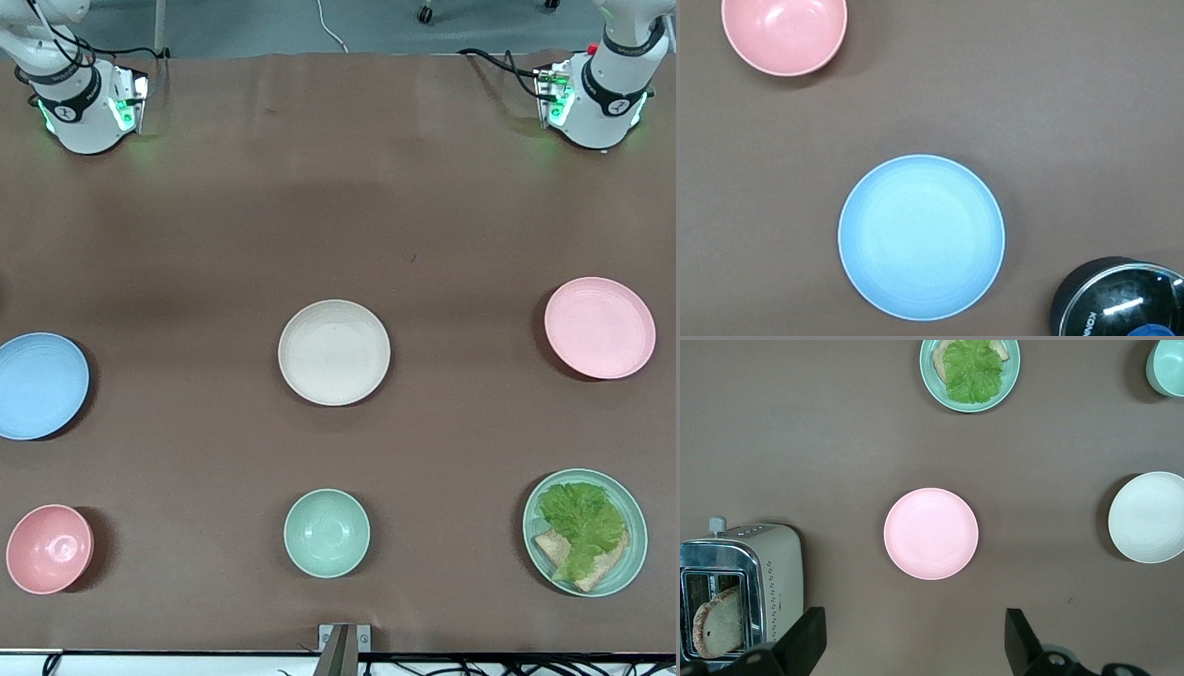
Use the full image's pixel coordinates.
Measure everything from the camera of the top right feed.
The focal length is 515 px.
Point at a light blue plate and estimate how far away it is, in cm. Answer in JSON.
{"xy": [922, 236], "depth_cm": 63.1}
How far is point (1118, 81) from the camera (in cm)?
62.2
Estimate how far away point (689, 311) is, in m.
0.638
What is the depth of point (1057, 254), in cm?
64.2
